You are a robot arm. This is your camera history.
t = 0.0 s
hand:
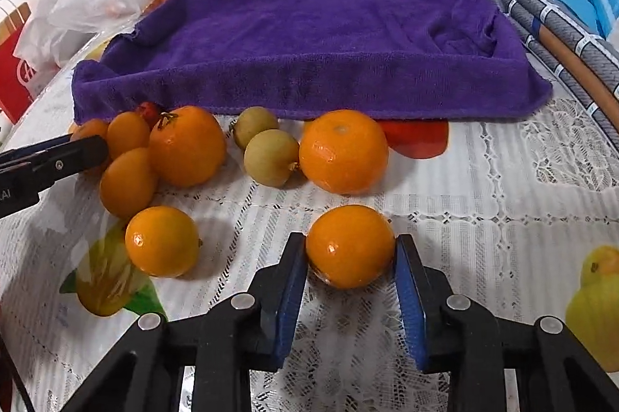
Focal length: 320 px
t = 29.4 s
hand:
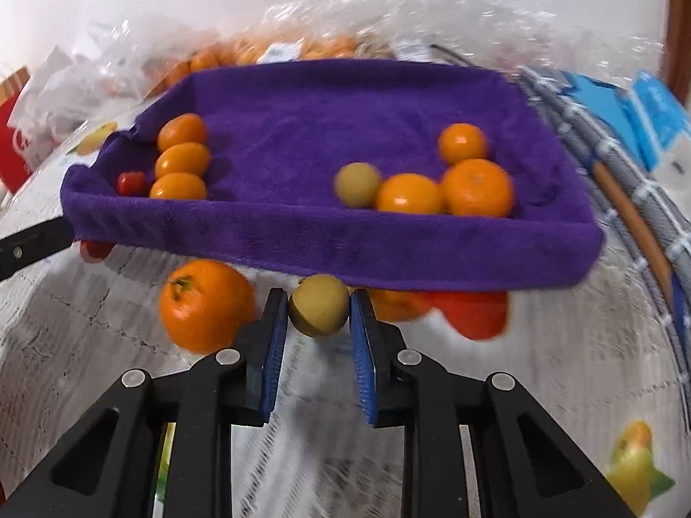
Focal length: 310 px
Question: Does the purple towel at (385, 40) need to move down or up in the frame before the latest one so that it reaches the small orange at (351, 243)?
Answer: Down.

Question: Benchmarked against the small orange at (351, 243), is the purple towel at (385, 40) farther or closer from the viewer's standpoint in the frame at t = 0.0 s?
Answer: Farther.

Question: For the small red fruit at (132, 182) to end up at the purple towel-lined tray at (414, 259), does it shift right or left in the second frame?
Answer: Right.

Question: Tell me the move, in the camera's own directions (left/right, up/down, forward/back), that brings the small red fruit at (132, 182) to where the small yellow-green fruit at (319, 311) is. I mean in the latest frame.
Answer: Right by 13.3cm / down by 5.9cm / back by 8.4cm.

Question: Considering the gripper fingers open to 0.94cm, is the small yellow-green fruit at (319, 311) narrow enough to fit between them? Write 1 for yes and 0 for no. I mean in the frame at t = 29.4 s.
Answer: 0

